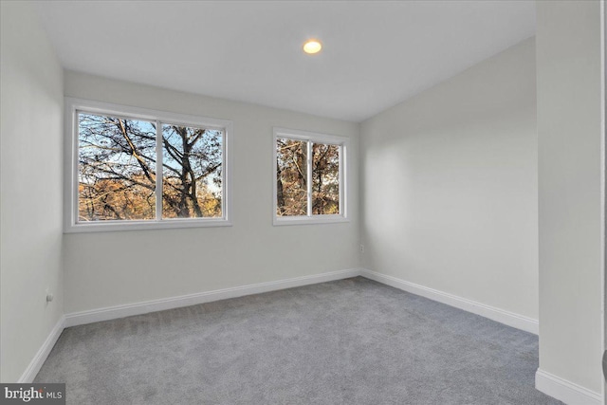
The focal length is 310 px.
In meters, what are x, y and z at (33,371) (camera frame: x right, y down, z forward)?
(-1.77, 1.11, 2.00)

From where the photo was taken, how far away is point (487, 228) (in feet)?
10.2

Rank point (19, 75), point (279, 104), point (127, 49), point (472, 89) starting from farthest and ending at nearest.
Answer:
point (279, 104) → point (472, 89) → point (127, 49) → point (19, 75)

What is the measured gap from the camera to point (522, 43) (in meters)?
2.81

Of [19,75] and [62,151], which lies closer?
[19,75]

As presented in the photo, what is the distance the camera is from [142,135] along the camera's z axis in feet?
10.8

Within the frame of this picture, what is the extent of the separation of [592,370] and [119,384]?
2.79 metres

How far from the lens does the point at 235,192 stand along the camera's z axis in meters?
3.71

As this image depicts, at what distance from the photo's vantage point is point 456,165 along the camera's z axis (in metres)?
3.38

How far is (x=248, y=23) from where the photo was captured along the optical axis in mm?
2410

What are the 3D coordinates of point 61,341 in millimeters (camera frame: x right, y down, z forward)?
(-2008, 1156, 2529)

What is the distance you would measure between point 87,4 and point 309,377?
2959mm

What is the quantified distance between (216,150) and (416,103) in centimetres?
255

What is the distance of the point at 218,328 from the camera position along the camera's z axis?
280cm

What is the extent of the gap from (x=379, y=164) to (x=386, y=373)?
292 centimetres

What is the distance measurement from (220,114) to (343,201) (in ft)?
7.15

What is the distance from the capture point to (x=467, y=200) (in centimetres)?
329

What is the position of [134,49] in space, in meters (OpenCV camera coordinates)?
(-1.45, -1.30, 2.61)

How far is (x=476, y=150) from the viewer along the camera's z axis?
3191 millimetres

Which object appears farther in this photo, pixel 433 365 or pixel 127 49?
pixel 127 49

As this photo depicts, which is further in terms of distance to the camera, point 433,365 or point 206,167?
point 206,167

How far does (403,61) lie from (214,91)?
2.05 meters

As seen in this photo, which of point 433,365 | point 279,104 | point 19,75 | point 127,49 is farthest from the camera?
point 279,104
